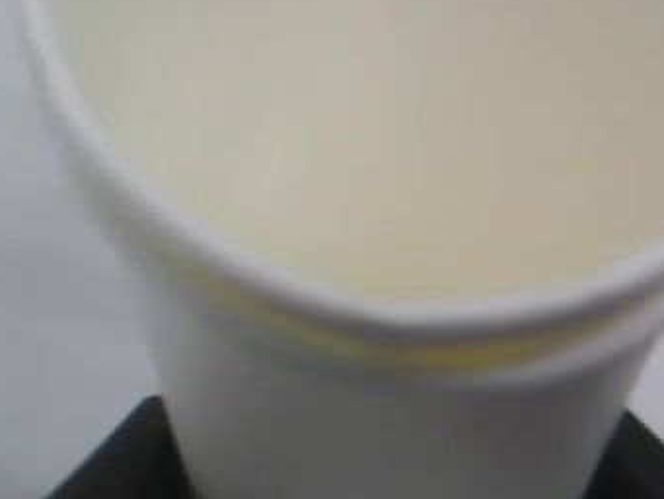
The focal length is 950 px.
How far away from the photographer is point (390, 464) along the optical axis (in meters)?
0.08

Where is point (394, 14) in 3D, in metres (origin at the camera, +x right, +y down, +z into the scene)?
(0.007, -0.027, 0.110)

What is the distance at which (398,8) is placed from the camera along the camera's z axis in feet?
0.36

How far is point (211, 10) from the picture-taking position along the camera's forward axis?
100mm

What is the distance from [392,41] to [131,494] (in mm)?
58

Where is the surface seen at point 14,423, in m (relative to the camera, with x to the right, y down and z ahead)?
(-0.086, 0.047, 0.265)

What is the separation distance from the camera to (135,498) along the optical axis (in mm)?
95

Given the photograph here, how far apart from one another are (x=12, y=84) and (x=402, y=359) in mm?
343

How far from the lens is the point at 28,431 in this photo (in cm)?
26.4

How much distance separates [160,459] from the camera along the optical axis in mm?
103

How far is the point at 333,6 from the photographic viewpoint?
10.9 cm

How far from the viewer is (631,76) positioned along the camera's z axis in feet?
0.32

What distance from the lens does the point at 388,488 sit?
8.1 centimetres

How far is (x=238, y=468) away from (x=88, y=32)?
0.04 metres

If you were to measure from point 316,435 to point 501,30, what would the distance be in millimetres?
54

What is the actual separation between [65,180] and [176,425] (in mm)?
244

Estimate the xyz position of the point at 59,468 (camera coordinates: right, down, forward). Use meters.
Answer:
(-0.071, 0.057, 0.255)
